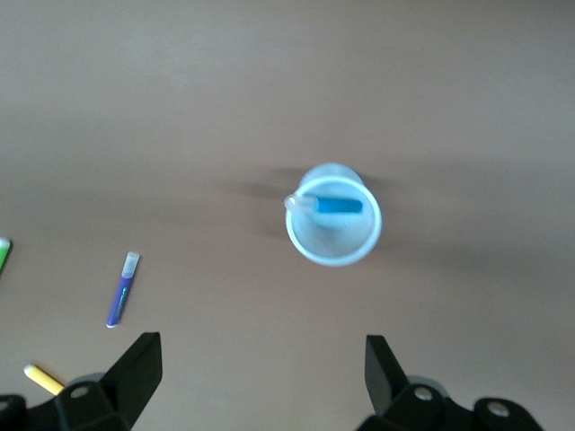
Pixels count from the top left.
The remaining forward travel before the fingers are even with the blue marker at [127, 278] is 0.321 metres.
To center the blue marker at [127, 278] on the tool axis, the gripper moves 0.215 metres to the left and 0.065 metres down.
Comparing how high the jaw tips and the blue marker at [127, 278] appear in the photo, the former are lower.
